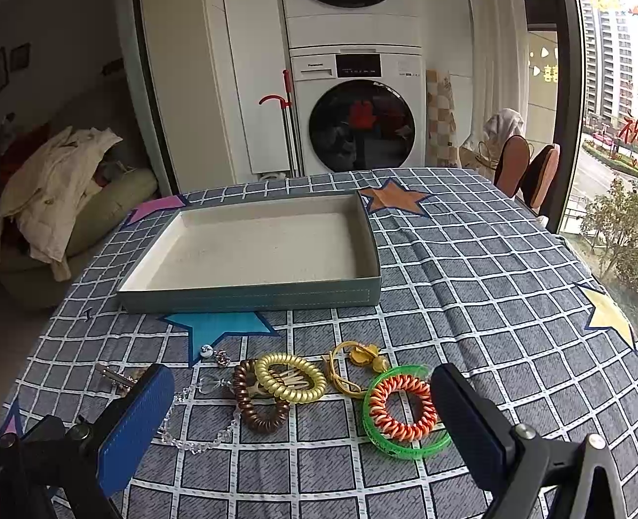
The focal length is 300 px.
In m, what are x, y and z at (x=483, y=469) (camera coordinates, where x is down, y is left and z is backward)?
(0.056, -0.047, -0.059)

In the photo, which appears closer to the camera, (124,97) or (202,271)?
(202,271)

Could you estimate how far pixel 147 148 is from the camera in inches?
43.59

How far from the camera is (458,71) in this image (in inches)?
49.11

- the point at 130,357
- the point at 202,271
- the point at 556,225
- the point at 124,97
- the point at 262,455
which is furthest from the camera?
the point at 124,97

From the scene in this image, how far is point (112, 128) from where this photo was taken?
1.10 metres

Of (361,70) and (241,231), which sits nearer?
(241,231)

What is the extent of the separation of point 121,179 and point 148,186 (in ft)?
0.42

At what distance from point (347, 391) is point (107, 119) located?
1.58m

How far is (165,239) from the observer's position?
0.41m

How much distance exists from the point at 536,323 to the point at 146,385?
333mm

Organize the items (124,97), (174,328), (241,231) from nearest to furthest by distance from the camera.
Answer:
(174,328)
(241,231)
(124,97)

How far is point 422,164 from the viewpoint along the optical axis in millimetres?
1425

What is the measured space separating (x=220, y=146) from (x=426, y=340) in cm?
110.0

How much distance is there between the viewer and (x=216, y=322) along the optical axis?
294mm

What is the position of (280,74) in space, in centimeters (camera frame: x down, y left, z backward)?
(-84.8, 15.9, -119.8)

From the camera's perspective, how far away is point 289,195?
463 mm

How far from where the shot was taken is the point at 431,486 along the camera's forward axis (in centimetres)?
15.0

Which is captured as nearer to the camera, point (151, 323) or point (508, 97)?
point (151, 323)

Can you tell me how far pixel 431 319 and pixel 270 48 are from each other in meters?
1.36

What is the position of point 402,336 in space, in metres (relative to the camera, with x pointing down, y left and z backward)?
(0.068, -0.076, -0.263)

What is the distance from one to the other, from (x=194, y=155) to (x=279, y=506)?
1226 mm

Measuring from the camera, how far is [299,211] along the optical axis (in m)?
0.47
